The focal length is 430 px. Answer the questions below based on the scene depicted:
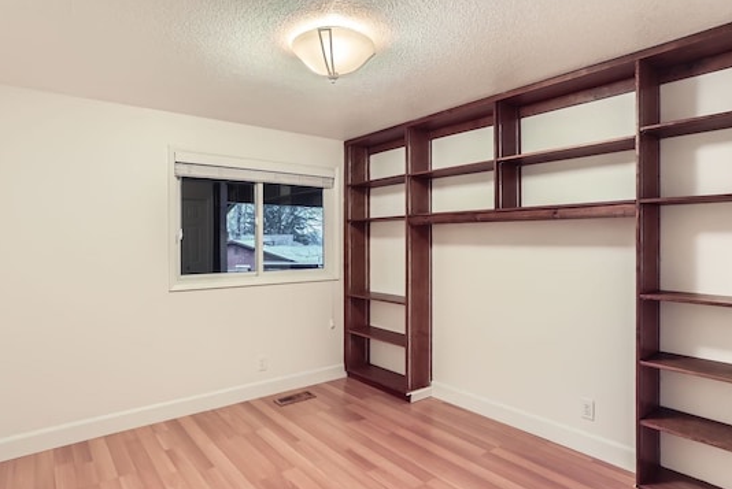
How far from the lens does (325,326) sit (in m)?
4.23

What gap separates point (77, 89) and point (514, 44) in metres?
2.69

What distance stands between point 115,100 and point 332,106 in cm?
154

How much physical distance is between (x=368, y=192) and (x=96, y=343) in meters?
2.71

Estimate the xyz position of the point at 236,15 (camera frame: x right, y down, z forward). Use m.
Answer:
(-0.57, -1.01, 1.88)

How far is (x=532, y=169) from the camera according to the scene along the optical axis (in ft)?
10.1

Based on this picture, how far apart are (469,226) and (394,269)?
927 mm

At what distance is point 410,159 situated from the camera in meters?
3.65

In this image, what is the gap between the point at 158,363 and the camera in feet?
10.6

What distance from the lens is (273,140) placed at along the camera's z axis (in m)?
3.85

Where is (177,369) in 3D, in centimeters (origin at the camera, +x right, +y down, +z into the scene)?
(-148, 98, 332)

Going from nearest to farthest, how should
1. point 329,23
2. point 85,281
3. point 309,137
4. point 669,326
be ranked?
point 329,23, point 669,326, point 85,281, point 309,137

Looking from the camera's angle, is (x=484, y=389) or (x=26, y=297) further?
(x=484, y=389)

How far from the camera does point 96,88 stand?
273 centimetres

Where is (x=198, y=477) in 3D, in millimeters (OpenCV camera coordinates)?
(-976, 1351, 2450)

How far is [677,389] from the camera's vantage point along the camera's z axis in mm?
2401

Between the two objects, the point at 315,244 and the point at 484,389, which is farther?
the point at 315,244

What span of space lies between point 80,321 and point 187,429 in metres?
1.07

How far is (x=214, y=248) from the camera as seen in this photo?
144 inches

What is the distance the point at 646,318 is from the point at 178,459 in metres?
2.85

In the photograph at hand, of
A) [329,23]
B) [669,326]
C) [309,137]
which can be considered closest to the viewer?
[329,23]

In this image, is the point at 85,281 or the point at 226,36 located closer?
the point at 226,36

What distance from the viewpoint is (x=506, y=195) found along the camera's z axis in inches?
120
